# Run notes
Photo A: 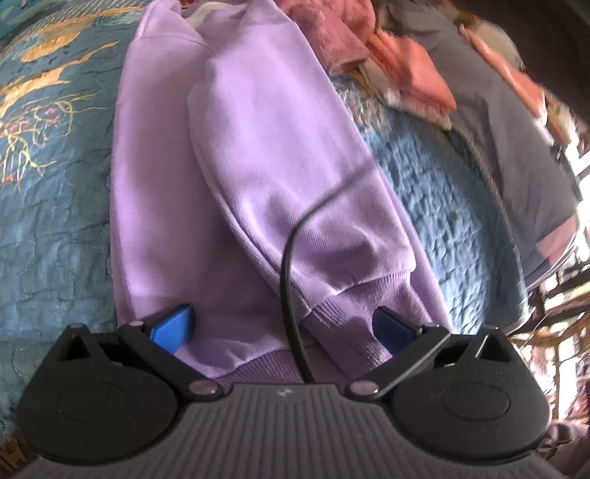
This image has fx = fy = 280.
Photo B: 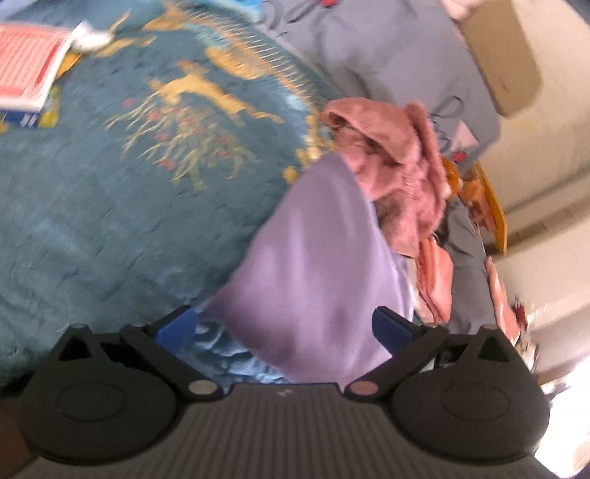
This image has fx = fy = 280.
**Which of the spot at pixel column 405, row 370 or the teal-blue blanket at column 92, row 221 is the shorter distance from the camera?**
the spot at pixel column 405, row 370

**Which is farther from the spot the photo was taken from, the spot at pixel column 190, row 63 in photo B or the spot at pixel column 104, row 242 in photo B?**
the spot at pixel column 190, row 63 in photo B

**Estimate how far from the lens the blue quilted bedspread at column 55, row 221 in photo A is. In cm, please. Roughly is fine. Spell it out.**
fourteen centimetres

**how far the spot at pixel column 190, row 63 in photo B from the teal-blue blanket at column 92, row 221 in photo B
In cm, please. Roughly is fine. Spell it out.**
twenty-six centimetres

